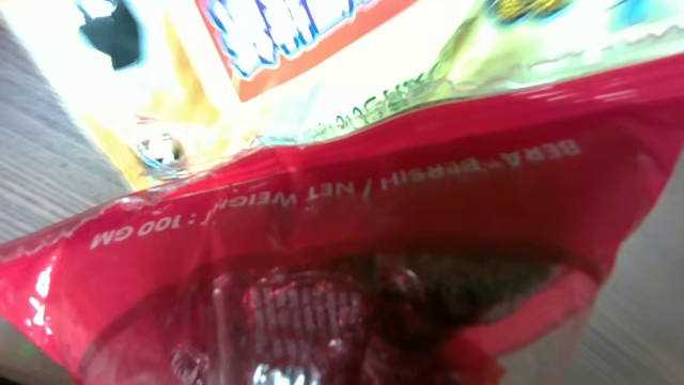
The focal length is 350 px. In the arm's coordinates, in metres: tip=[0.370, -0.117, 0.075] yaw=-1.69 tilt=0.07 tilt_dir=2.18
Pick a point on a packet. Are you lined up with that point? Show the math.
Packet: at (196, 80)
Going straight down, the gripper lands at: (351, 175)
Offset right in the picture: about -0.052 m
Offset up in the picture: about 0.051 m
Picture right, in the arm's axes = (cos(yaw), sin(yaw)) = (cos(-1.69), sin(-1.69)) = (-0.119, -0.993)
Picture up, in the arm's axes = (-sin(yaw), cos(yaw)) = (0.993, -0.119)
Move = offset right * picture right + offset up * picture up = -0.052 * (-0.119, -0.993) + 0.051 * (0.993, -0.119) = (0.057, 0.046) m
Goal = tip + move = (0.370, -0.117) + (0.057, 0.046) = (0.427, -0.071) m
Distance to move = sqrt(0.057^2 + 0.046^2) = 0.073 m
Lined up (within 0.02 m)? 0.073 >= 0.02, so no
